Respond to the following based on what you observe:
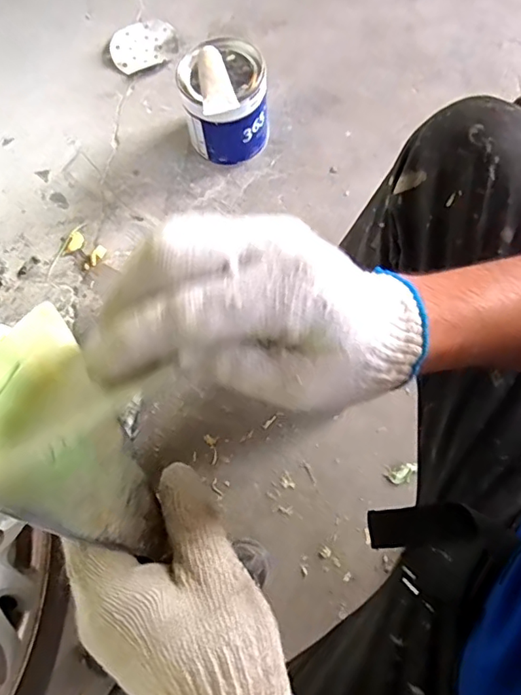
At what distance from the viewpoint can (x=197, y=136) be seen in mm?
947

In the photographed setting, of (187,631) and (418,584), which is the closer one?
(187,631)

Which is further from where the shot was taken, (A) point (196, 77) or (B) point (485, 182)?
(A) point (196, 77)

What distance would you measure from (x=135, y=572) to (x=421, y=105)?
1045 mm

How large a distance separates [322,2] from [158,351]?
1232 millimetres

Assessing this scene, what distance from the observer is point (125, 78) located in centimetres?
108.4

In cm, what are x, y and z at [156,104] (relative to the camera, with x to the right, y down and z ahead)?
(-21.2, -49.5, 106.1)

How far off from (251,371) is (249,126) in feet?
2.713

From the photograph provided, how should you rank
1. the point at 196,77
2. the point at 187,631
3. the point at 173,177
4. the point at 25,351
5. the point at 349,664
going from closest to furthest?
the point at 187,631
the point at 25,351
the point at 349,664
the point at 196,77
the point at 173,177

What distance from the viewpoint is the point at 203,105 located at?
841 millimetres

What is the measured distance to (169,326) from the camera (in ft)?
0.594

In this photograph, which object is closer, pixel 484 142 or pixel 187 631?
pixel 187 631

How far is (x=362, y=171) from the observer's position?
0.975 meters

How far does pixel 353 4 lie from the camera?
1.129 meters

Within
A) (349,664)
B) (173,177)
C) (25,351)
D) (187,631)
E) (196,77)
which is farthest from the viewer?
(173,177)

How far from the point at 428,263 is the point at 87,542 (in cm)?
34.5

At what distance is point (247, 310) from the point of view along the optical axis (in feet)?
0.606

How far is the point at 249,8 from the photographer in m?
1.138

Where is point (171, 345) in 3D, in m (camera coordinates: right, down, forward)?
(-0.031, -0.001, 0.184)

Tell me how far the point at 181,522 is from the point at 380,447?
0.603 metres

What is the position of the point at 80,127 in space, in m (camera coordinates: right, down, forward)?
(-0.364, -0.445, 1.054)

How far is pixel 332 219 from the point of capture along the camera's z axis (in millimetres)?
958

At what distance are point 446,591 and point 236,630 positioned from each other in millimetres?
232
